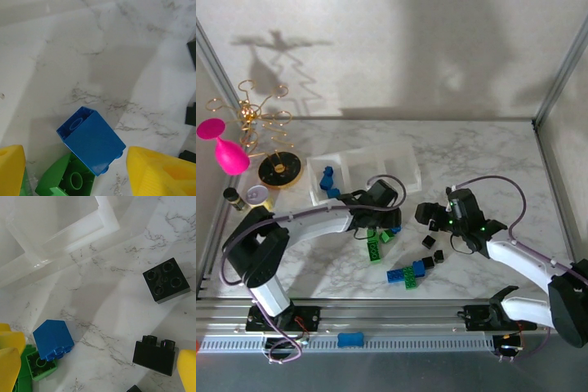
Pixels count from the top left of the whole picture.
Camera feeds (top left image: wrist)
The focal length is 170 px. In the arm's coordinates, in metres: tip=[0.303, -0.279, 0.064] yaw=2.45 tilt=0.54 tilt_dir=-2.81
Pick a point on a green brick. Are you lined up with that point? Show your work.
Green brick: pixel (71, 182)
Where the gripper would land: (67, 144)
Gap right in the image ≈ 0.005 m
Gap up in the image ≈ -0.032 m
Image right, in the arm's axes = (cos(yaw), sin(yaw)) = (cos(2.45), sin(2.45)) = (-0.770, 0.638)
Image up, in the arm's axes = (-sin(yaw), cos(yaw)) = (-0.638, -0.770)
Move = gap right × image right + gap up × image up = 0.005 × (-0.770, 0.638) + (-0.032) × (-0.638, -0.770) = (0.017, 0.028) m
Target = tip + move = (0.303, -0.279) + (0.017, 0.028) = (0.320, -0.251) m
Distance to move = √(0.017² + 0.028²) = 0.033 m
Lined up (within 0.02 m)? 0.033 ≥ 0.02, so no
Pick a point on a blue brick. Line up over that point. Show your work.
Blue brick: pixel (91, 139)
Where the gripper would land: (67, 144)
Gap right in the image ≈ 0.017 m
Gap up in the image ≈ 0.001 m
Image right, in the arm's axes = (cos(yaw), sin(yaw)) = (cos(2.45), sin(2.45)) = (-0.770, 0.638)
Image up, in the arm's axes = (-sin(yaw), cos(yaw)) = (-0.638, -0.770)
Move = gap right × image right + gap up × image up = 0.017 × (-0.770, 0.638) + 0.001 × (-0.638, -0.770) = (-0.014, 0.010) m
Target = tip + move = (0.303, -0.279) + (-0.014, 0.010) = (0.289, -0.269) m
Distance to move = √((-0.014)² + 0.010²) = 0.017 m
Lined up to begin with (within 0.02 m)? 0.017 < 0.02, so yes
